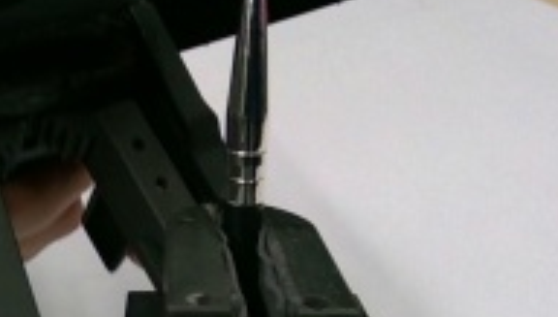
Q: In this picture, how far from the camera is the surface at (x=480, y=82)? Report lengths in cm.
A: approximately 44.9 cm
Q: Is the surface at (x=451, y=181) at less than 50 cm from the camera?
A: yep
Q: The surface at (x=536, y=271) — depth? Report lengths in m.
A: approximately 0.315 m
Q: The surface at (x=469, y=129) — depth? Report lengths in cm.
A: approximately 40.8 cm
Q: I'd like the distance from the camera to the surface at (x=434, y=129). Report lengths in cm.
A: approximately 41.0 cm
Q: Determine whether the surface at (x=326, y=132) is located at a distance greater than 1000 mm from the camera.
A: nope
